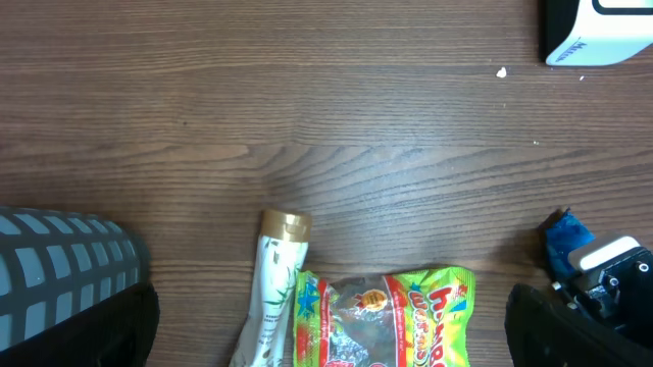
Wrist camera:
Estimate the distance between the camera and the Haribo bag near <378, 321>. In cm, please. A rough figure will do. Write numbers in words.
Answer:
thirty-one centimetres
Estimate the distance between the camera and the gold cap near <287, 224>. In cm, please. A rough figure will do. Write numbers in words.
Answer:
thirty centimetres
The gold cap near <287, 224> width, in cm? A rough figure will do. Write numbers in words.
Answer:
three centimetres
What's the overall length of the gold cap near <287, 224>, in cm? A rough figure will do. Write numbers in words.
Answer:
five centimetres
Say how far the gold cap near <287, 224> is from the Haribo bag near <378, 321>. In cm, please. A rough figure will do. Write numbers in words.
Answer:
twelve centimetres
